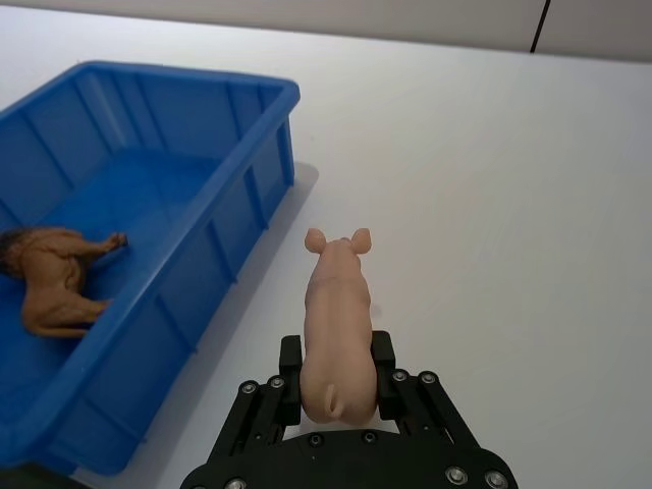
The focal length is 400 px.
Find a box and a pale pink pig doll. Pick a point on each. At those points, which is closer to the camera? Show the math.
Box: pixel (204, 77), depth ≈ 27.3 cm
Pale pink pig doll: pixel (336, 295), depth ≈ 16.1 cm
Compare the depths: 16.1 < 27.3
Answer: pale pink pig doll
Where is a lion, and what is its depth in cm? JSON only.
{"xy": [57, 278], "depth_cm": 21.1}
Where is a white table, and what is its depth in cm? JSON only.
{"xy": [509, 182], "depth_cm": 28.8}
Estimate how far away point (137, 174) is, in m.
0.32
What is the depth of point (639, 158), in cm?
29.7
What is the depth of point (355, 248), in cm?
18.0
